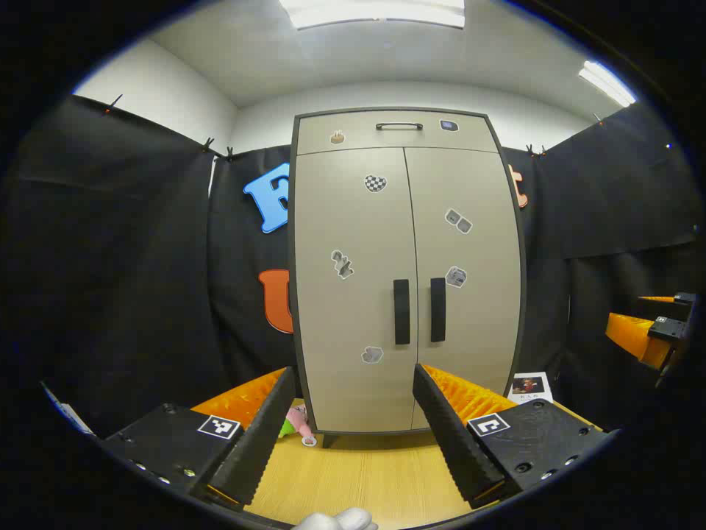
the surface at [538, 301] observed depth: 76 centimetres
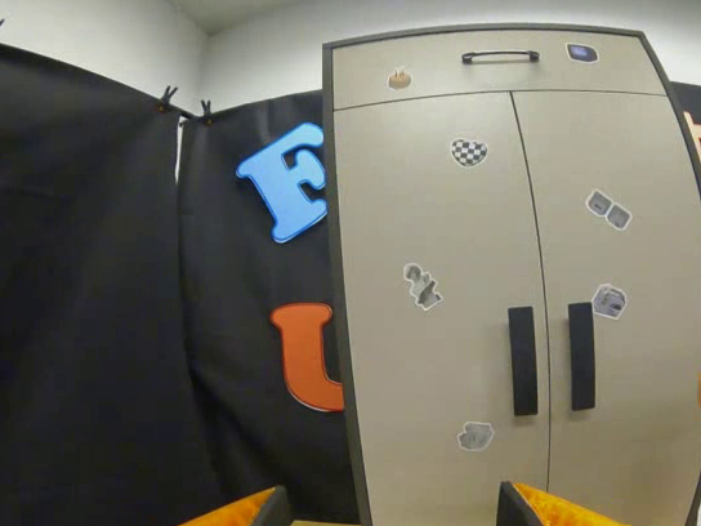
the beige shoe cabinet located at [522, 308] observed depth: 44 centimetres
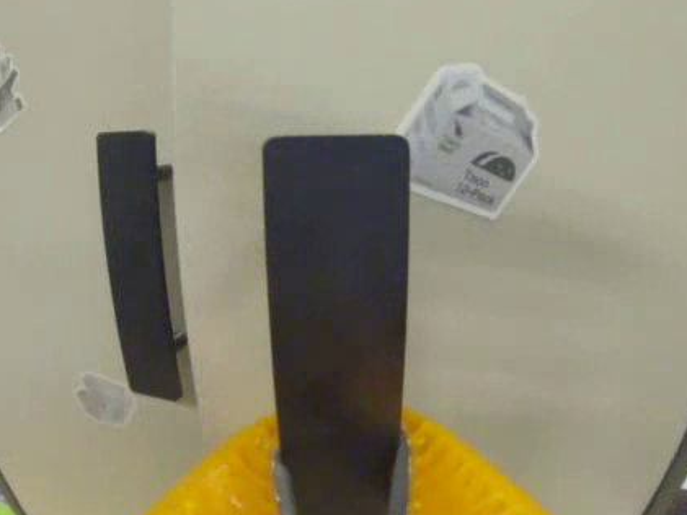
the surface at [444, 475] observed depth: 10 centimetres
